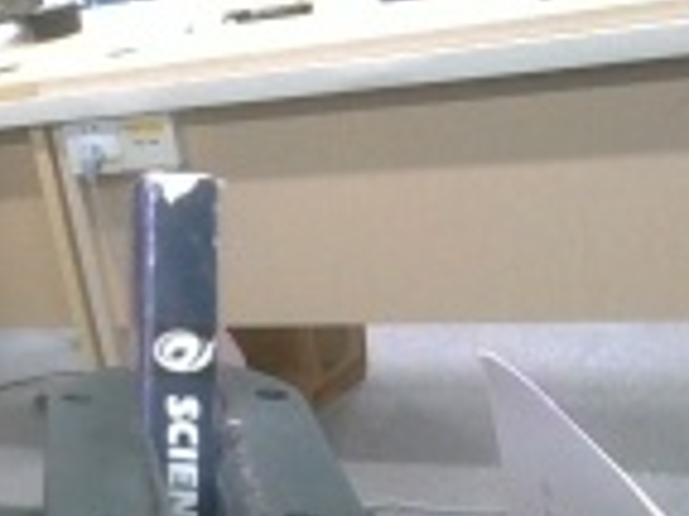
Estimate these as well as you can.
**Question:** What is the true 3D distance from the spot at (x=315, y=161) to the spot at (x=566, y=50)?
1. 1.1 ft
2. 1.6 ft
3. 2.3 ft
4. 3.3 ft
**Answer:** 1

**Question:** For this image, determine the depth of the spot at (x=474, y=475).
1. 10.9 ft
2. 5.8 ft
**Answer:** 2

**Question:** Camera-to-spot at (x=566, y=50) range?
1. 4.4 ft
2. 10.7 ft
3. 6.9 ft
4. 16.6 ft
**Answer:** 1

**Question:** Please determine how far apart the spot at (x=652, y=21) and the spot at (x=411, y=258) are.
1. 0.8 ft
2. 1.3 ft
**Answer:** 2

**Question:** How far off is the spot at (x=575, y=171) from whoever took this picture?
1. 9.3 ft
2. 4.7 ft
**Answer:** 2

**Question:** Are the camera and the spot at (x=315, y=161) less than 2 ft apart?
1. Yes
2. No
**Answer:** 2

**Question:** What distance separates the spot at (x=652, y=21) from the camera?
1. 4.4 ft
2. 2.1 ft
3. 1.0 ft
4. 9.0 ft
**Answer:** 1

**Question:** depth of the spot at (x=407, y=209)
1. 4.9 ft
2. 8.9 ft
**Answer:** 1

